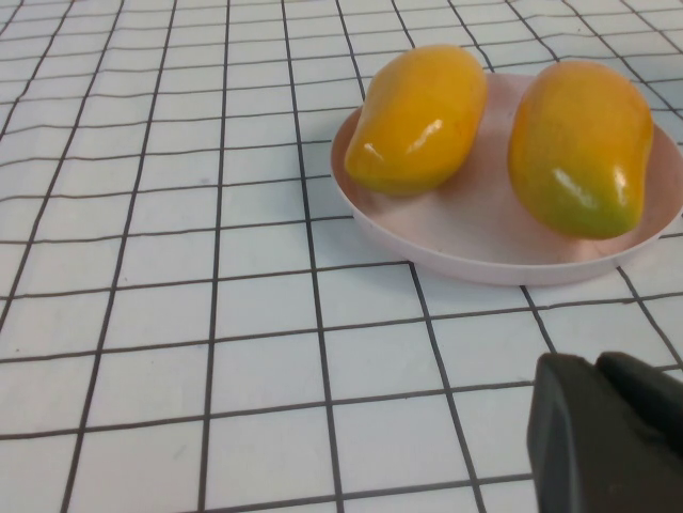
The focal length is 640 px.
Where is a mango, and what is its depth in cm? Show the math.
Position in the image: (416, 119)
Edges: (365, 100), (474, 139)
Size in the image = sqrt((474 - 365)**2 + (139 - 100)**2) = 116 px
Physical size ~ 6.0 cm
Distance = focal length * physical size / size in the image = 640 * 6.0 / 116 = 33.1 cm
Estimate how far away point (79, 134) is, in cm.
42.3
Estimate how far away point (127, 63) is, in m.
0.497
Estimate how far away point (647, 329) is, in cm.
27.9
